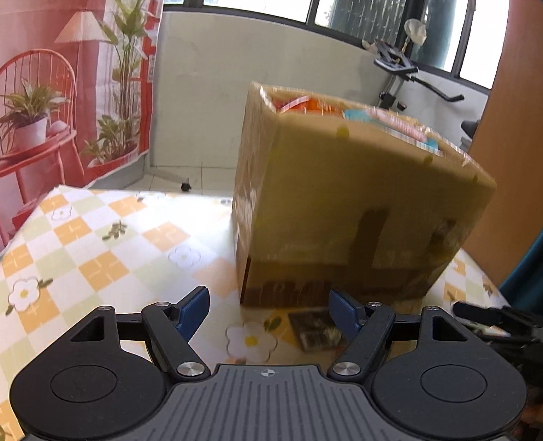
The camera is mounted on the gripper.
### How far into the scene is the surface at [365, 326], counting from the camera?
3.2 inches

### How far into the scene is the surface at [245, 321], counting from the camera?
11.0 inches

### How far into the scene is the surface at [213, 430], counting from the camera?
1.5 inches

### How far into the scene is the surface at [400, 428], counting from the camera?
1.4 inches

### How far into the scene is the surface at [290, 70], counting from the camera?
54.9 inches

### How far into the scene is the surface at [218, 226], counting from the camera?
15.9 inches

